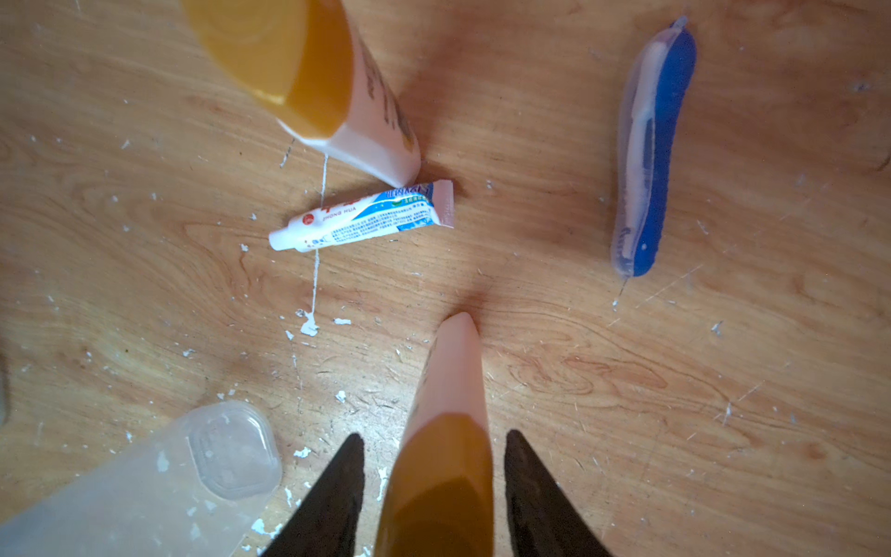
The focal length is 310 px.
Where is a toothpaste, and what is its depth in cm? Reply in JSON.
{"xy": [419, 205], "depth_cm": 15.4}
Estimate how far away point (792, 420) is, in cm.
16.2
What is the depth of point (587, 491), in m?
0.178
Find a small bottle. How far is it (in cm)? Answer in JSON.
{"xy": [289, 47], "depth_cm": 5.6}
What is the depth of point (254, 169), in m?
0.181
